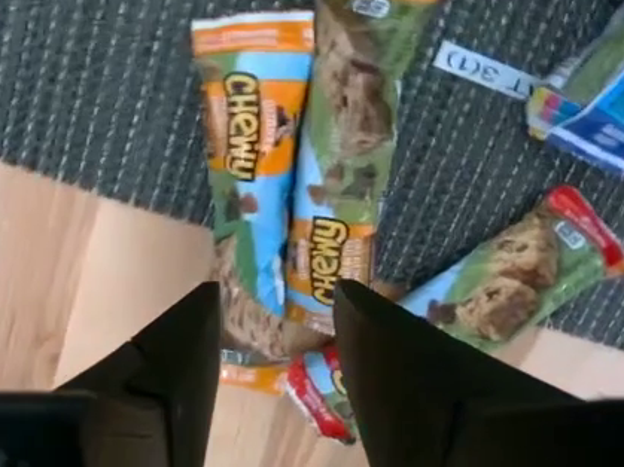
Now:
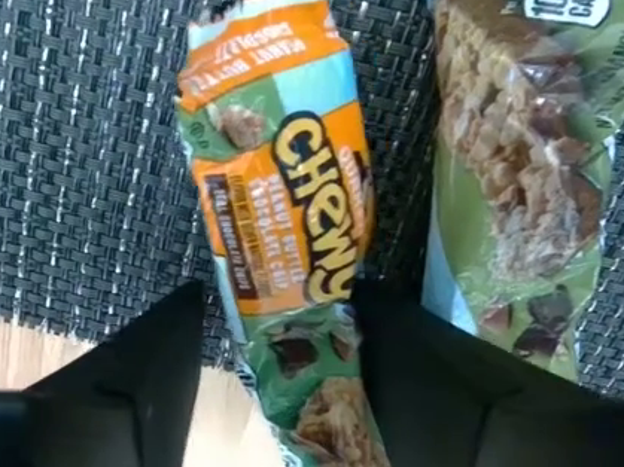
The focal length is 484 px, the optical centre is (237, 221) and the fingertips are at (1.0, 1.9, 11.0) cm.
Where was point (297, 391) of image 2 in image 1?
[227, 230]
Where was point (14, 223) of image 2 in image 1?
[67, 114]
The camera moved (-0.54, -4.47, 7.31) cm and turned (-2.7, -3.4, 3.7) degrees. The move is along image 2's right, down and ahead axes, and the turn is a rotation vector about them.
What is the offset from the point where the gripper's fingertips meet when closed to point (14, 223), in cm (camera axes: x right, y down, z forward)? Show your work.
Match in image 1: (67, 114)
Lens distortion: small
Without the rotation = (67, 114) rotated by (2.7, 3.4, -3.7) degrees = (90, 102)
Shift in y = 102 - 223 = -121 px
Pixels from centre = 102 - 221 = -119 px
Depth = (focal length * move down - pixels from centre * move ahead) / shift = (484 * (-4.47) - (-119) * 7.31) / (-121) = (-2163.48 - (-869.89)) / (-121) = -1293.59 / (-121) = 10.7 cm
Right of the camera = (x - centre x) * depth / focal length = (14 - 237) * 10.7 / 484 = -4.9 cm
Down from the camera = (y - centre y) * depth / focal length = (223 - 221) * 10.7 / 484 = 0.0 cm
From the fingertips = (right, down, depth) - fingertips = (-4.9, 0.0, 10.7) - (1.0, 1.9, 11.0) = (-5.9, -1.9, -0.3) cm
Would the fingertips close on that exact spot? no
